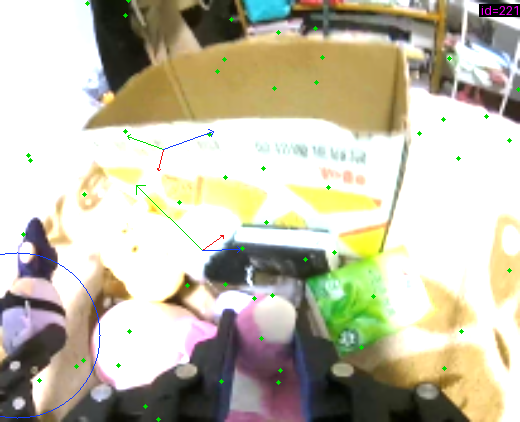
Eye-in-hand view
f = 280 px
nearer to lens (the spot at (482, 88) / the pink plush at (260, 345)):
pink plush at (260, 345)
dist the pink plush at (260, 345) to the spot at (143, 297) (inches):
5
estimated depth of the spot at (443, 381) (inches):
5
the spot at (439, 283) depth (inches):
7
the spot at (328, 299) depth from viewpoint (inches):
6
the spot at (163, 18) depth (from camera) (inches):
31
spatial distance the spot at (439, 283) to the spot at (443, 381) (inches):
3
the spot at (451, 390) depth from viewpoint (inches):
5
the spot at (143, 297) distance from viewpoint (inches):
7
